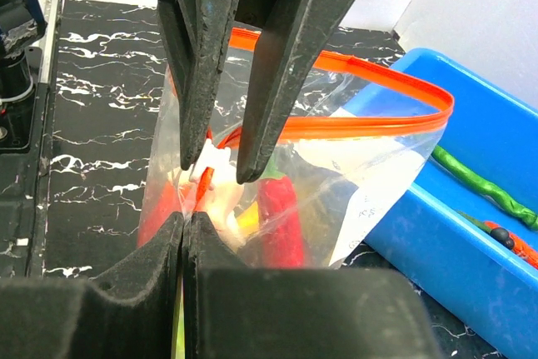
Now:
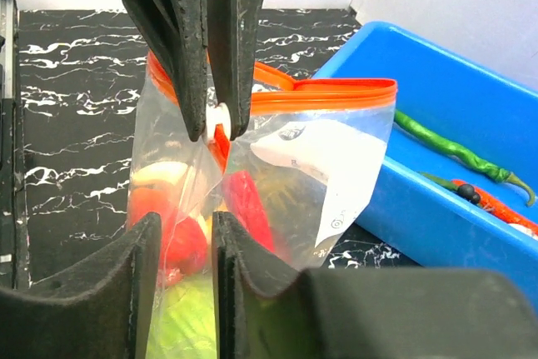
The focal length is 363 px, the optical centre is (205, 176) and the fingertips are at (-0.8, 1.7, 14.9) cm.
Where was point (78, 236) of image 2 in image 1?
[96, 229]
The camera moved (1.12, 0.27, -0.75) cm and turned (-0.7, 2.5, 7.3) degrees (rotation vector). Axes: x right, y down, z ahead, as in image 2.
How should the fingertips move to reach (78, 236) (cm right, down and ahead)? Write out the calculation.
In image 1: (96, 229)
Lens distortion: small
With the camera's turn undone = (96, 229) rotated by (0.7, -2.5, -7.3) degrees = (86, 240)
Disparity in x = 86 - 78 = 8 px, too small to triangulate
Estimated depth ~ 38.2 cm
Right of the camera = (x - centre x) * depth / focal length = (78 - 205) * 38.2 / 363 = -13.4 cm
Down from the camera = (y - centre y) * depth / focal length = (236 - 176) * 38.2 / 363 = 6.3 cm
From the fingertips = (right, down, depth) - fingertips = (-13.4, 6.3, 38.2) - (-0.8, 1.7, 14.9) = (-12.6, 4.6, 23.3) cm
Between the fingers? no
